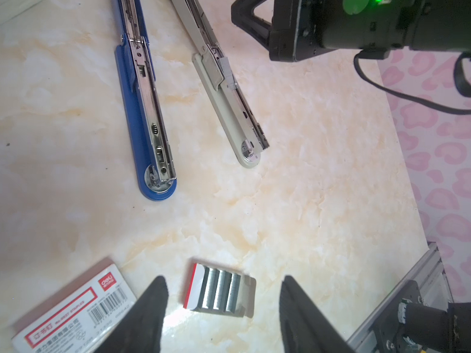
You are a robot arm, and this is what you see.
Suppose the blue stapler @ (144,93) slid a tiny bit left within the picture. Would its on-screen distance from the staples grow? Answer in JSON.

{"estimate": "yes"}

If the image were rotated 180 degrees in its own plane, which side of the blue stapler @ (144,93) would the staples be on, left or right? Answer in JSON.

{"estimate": "left"}

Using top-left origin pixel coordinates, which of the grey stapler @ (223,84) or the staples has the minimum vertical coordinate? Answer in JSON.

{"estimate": "the grey stapler"}

